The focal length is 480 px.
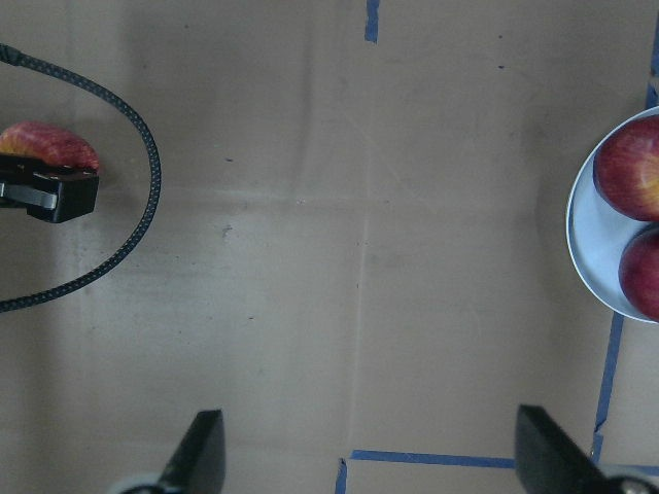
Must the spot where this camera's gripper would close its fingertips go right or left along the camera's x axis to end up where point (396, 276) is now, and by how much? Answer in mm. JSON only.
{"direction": "right", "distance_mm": 45}

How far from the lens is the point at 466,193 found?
406 mm

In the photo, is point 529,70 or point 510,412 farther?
point 510,412

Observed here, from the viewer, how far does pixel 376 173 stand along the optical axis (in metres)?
0.405

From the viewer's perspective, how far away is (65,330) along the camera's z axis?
43.2 cm

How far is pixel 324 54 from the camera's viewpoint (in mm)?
390

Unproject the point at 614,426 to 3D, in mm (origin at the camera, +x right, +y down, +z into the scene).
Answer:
(259, 165, 436)

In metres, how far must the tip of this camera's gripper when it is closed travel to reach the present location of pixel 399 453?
0.318

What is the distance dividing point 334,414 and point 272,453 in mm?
70

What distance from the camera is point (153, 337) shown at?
43.1cm

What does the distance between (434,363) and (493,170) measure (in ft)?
0.582

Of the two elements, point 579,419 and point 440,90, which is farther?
point 579,419

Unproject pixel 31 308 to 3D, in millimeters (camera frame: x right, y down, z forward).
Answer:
(-270, 55, 429)

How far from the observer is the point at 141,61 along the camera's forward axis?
39.4 cm

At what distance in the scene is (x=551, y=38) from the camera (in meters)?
0.385

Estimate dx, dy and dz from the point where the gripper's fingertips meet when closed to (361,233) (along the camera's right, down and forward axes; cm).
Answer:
(1.4, -7.0, 25.3)

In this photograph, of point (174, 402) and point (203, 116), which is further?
point (174, 402)

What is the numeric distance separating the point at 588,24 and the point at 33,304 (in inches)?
20.75

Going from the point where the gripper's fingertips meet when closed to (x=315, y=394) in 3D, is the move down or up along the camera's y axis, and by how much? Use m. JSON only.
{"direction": "down", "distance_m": 0.077}

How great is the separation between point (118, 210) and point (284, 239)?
0.477 feet

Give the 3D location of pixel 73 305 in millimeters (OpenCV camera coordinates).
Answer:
(-231, 52, 428)

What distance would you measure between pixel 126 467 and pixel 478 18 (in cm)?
50.7

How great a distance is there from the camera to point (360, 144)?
0.401 m

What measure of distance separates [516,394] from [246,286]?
26.2 cm

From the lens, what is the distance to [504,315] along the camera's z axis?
1.384 feet
